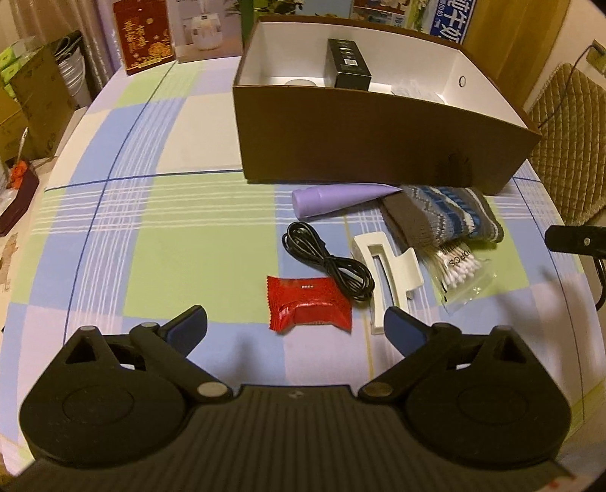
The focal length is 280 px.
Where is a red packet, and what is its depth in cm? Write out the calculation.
Pixel: (297, 301)
Edges: (269, 304), (350, 303)
Size in pixels = sqrt((350 - 269)^2 + (304 - 303)^2) = 81 px
True size ≈ 6.6 cm
Distance from the camera = focal length * true size / size in pixels = 280 * 6.6 / 81 = 22.8 cm
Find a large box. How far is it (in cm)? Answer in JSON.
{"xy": [295, 132], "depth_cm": 24.4}
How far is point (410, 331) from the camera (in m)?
0.107
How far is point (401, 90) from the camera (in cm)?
39.9
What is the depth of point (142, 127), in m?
0.352
